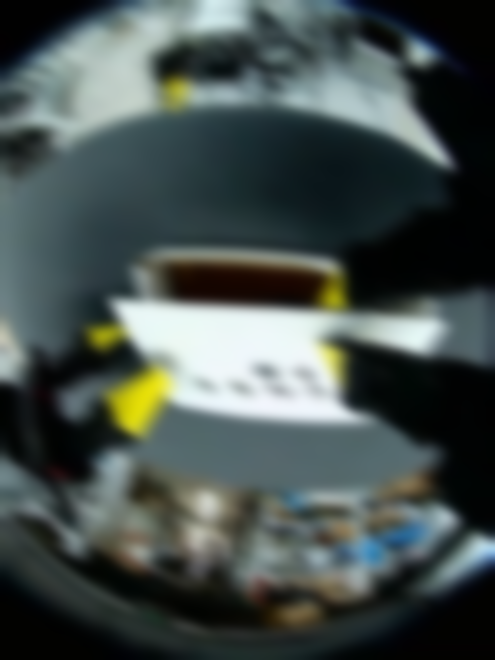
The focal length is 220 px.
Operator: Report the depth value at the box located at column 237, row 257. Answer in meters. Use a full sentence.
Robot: Seen from the camera, the box located at column 237, row 257 lies at a depth of 0.133 m.
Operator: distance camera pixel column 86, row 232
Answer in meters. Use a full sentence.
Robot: The picture puts pixel column 86, row 232 at a depth of 0.149 m.
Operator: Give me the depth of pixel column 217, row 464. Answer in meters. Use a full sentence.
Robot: Pixel column 217, row 464 has a depth from the camera of 0.376 m.
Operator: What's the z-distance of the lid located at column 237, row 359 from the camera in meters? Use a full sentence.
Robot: The z-distance from the camera to the lid located at column 237, row 359 is 0.123 m.
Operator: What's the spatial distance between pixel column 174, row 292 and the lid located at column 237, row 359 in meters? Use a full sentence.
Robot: distance from pixel column 174, row 292 to the lid located at column 237, row 359 is roughly 0.073 m
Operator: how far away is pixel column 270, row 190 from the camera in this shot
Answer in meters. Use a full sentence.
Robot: The picture puts pixel column 270, row 190 at a depth of 0.120 m.
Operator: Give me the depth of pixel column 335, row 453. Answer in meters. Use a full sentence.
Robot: The distance from the camera to pixel column 335, row 453 comes out to 0.297 m.
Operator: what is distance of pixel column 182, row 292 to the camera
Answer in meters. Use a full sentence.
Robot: The picture puts pixel column 182, row 292 at a depth of 0.156 m.
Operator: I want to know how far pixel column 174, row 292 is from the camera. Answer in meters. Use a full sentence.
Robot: Pixel column 174, row 292 appears at a camera distance of 0.156 m.
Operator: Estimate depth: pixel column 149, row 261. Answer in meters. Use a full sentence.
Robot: As far as I can tell, pixel column 149, row 261 is 0.125 m from the camera.
